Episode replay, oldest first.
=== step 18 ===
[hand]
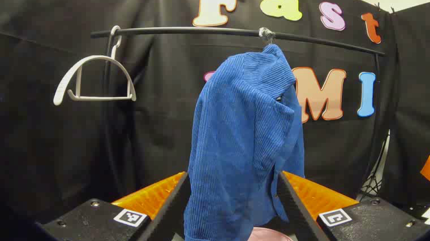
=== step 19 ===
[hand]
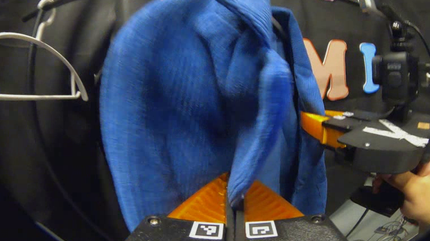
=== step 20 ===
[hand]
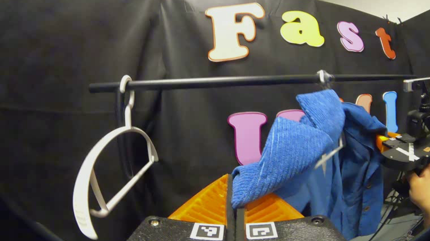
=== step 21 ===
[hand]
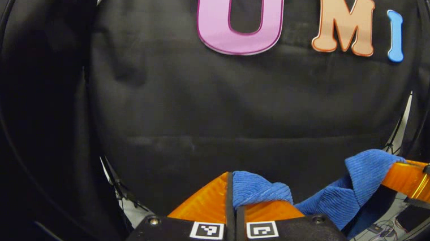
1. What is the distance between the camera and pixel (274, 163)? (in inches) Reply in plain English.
Looks like 23.5 inches.
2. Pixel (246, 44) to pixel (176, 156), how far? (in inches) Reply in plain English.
My estimate is 17.7 inches.
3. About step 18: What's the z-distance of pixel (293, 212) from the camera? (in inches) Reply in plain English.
Close to 3.8 inches.
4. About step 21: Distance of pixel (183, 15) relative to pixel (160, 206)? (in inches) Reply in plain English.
31.4 inches
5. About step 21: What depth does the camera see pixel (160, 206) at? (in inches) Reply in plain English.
Looks like 25.7 inches.
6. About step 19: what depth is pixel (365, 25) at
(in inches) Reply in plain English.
That's 21.1 inches.
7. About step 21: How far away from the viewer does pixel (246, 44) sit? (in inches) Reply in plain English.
About 18.6 inches.
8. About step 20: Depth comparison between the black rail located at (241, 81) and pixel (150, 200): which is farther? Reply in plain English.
My answer is pixel (150, 200).
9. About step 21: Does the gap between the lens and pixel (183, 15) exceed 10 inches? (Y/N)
Y
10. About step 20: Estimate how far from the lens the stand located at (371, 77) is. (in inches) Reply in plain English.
Approximately 11.8 inches.
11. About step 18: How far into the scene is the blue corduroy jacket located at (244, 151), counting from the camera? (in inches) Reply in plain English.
Somewhere near 10.8 inches.
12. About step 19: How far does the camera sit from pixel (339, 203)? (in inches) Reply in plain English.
Depth: 29.9 inches.
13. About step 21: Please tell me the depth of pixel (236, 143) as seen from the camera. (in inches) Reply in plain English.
Somewhere near 22.3 inches.
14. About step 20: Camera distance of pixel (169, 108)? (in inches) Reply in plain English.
About 26.8 inches.
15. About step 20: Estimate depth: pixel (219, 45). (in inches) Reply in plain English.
Its depth is about 26.9 inches.
